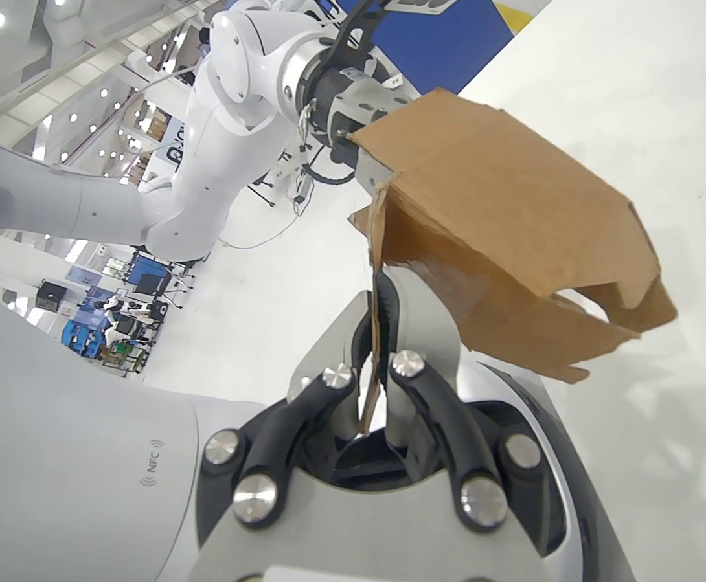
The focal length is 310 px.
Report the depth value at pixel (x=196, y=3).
494.9 centimetres.
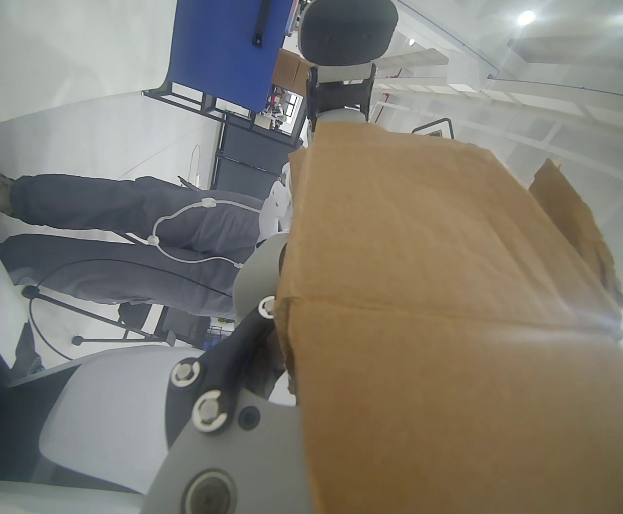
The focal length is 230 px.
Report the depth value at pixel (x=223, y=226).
73.5 centimetres.
